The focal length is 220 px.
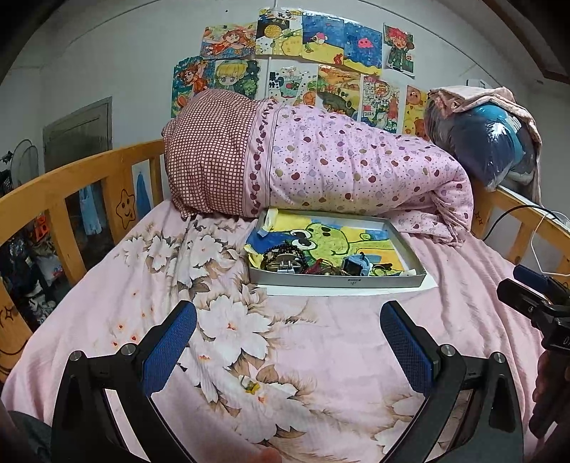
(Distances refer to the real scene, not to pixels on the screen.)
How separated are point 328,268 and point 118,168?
52.5cm

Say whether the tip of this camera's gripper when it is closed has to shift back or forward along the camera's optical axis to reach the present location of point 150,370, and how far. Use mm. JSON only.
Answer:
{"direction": "back", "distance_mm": 72}

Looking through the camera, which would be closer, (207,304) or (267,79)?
(207,304)

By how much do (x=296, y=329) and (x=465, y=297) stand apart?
14.11 inches

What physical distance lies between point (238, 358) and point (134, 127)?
1400 millimetres

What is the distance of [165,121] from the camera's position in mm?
986

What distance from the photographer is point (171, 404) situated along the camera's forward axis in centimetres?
16.3

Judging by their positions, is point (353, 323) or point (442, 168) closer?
point (353, 323)

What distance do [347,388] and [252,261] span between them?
250mm

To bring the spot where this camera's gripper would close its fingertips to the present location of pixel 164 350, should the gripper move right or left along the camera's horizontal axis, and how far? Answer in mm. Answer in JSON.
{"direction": "left", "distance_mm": 50}

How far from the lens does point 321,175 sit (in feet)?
1.627

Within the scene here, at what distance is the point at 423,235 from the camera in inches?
22.12

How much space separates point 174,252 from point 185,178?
220mm

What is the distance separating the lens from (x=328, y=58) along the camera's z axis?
2.931ft

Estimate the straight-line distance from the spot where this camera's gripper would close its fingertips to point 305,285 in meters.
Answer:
0.250

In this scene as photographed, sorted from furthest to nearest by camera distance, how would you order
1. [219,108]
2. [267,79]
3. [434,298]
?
[267,79] > [219,108] > [434,298]

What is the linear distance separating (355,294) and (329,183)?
266mm

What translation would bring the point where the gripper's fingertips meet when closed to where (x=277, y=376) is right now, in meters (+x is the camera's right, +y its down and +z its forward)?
(-0.010, 0.126, 0.092)

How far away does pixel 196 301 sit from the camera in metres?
0.311

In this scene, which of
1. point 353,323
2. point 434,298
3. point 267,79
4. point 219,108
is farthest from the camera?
point 267,79

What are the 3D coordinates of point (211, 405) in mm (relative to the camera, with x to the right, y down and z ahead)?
(-81, 178, 176)

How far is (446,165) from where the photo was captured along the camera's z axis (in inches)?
17.87

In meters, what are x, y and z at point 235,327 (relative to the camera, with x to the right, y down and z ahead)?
(-0.072, 0.123, 0.286)

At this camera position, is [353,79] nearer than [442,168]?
No

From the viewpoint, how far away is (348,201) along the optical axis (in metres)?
0.523

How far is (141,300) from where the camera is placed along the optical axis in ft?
0.914

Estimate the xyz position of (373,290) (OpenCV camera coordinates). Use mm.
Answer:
(161, 93, 376)
